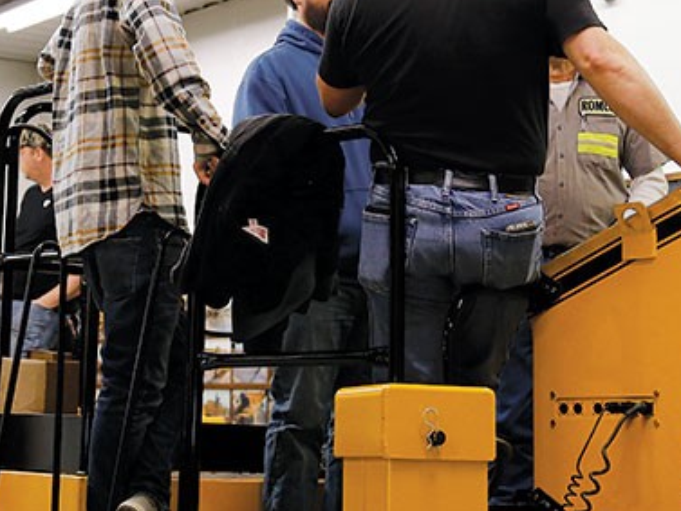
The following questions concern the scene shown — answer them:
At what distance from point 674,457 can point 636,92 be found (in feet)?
2.81

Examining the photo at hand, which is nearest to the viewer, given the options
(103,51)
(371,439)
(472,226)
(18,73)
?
(371,439)

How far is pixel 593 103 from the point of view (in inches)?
197

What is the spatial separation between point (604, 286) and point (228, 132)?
103 cm

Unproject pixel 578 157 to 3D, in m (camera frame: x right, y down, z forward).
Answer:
(0.73, -0.30, 4.90)

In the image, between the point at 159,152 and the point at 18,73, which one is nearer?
the point at 159,152

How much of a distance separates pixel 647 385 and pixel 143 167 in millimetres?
1474

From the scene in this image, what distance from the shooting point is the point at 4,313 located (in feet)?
17.0

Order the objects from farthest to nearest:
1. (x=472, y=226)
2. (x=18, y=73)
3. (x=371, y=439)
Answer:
(x=18, y=73) → (x=472, y=226) → (x=371, y=439)

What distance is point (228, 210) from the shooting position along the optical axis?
376 cm

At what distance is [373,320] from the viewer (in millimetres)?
3851

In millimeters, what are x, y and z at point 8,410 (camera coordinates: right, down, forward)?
(-1017, 476, 4763)

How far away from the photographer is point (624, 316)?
390cm

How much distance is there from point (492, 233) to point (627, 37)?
343 inches

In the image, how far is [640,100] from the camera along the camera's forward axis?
367cm

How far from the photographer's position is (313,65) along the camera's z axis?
15.5ft

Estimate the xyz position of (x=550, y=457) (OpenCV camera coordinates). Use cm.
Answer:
(53, 51, 405)

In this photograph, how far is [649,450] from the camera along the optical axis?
3.81 metres

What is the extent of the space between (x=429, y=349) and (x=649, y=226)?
2.05 feet

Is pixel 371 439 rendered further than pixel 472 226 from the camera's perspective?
No

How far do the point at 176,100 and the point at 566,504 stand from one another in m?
1.44

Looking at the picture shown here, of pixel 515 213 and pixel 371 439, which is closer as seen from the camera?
pixel 371 439

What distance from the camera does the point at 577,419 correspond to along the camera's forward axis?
13.1ft
